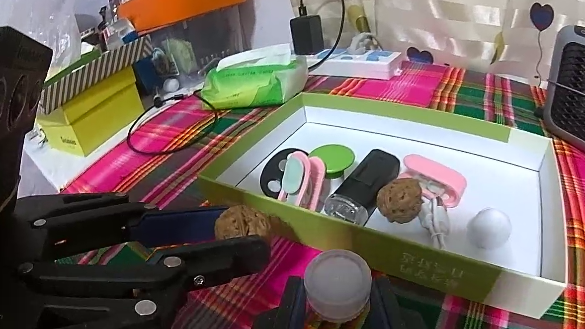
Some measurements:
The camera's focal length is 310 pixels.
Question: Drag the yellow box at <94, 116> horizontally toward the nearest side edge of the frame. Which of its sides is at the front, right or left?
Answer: left

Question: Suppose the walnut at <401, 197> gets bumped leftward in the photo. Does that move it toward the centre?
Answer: yes

